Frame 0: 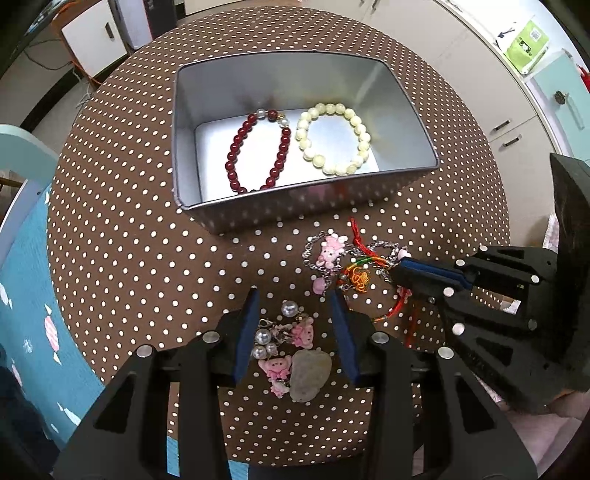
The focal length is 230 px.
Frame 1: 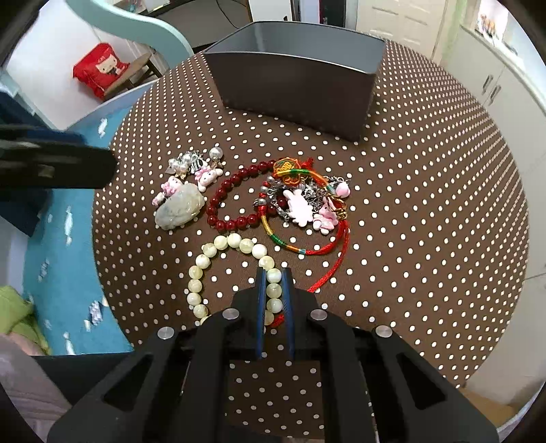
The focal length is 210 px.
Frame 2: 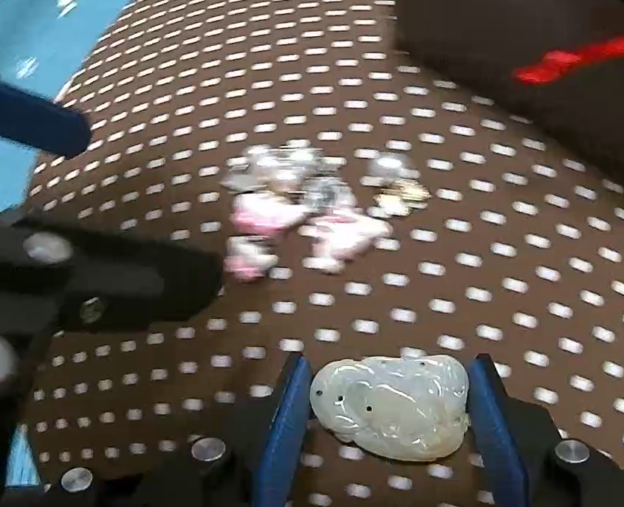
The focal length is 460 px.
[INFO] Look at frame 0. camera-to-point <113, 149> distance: 13.9 cm
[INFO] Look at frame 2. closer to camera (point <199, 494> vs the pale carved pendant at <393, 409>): Point <199, 494>
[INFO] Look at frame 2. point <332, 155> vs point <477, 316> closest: Point <477, 316>
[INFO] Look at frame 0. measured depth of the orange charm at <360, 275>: 16.4 cm
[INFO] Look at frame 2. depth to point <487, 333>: 11.2 cm
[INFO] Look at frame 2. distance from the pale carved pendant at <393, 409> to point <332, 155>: 8.0 cm
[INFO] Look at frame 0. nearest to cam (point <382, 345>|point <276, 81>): Point <382, 345>
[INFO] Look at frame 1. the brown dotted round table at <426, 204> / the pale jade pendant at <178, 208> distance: 19.5 cm
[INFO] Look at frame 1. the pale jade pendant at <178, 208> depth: 15.0 cm
